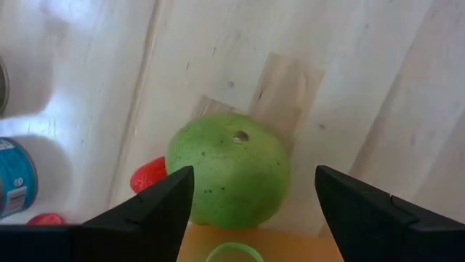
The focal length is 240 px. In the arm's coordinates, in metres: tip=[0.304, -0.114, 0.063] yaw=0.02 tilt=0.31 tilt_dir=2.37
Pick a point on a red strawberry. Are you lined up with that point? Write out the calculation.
Red strawberry: at (149, 175)
Going straight down, the gripper lands at: (260, 164)
Offset right in the picture ~ -0.089 m
Offset up in the picture ~ -0.023 m
Picture right, in the arm's axes = (cos(yaw), sin(yaw)) = (cos(0.02), sin(0.02)) = (1.000, 0.020)
Picture up, in the arm's axes = (-sin(yaw), cos(yaw)) = (-0.020, 1.000)
Move = offset right * picture right + offset up * picture up = -0.089 * (1.000, 0.020) + (-0.023) * (-0.020, 1.000) = (-0.089, -0.025) m
Target = tip + move = (0.304, -0.114) + (-0.089, -0.025) = (0.215, -0.139) m
Distance to move = sqrt((-0.089)**2 + (-0.025)**2) = 0.092 m
Lined up (within 0.02 m)? 0.092 >= 0.02, so no
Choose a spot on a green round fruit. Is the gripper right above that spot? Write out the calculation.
Green round fruit: at (229, 178)
Going straight down, the gripper lands at: (260, 164)
Offset right in the picture ~ -0.015 m
Offset up in the picture ~ -0.006 m
Picture right, in the arm's axes = (cos(yaw), sin(yaw)) = (cos(0.02), sin(0.02)) = (1.000, 0.020)
Picture up, in the arm's axes = (-sin(yaw), cos(yaw)) = (-0.020, 1.000)
Move = offset right * picture right + offset up * picture up = -0.015 * (1.000, 0.020) + (-0.006) * (-0.020, 1.000) = (-0.015, -0.006) m
Target = tip + move = (0.304, -0.114) + (-0.015, -0.006) = (0.289, -0.120) m
Distance to move = sqrt((-0.015)**2 + (-0.006)**2) = 0.016 m
Lined up (within 0.02 m)? 0.016 < 0.02, so yes
